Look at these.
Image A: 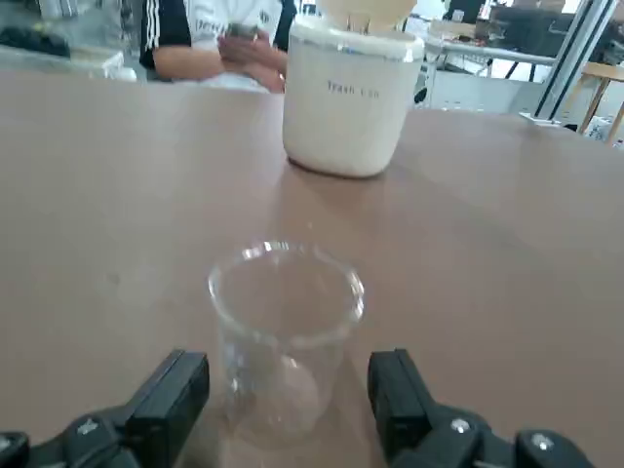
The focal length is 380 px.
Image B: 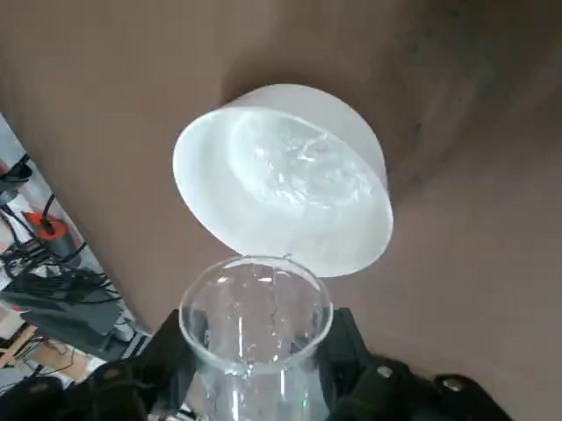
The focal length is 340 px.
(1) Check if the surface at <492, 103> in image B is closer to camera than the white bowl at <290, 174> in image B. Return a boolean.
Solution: True
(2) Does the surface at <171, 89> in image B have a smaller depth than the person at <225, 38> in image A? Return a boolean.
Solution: True
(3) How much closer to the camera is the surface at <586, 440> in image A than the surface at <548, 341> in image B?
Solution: 0.063 meters
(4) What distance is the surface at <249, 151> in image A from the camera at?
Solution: 0.426 meters
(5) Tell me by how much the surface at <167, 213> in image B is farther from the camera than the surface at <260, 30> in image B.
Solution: 0.152 meters
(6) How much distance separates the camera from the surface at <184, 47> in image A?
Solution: 1.066 meters
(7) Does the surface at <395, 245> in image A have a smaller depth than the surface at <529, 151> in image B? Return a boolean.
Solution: False
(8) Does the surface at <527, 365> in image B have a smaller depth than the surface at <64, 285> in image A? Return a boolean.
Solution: False
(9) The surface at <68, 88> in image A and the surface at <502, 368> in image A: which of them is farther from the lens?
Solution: The surface at <68, 88> in image A
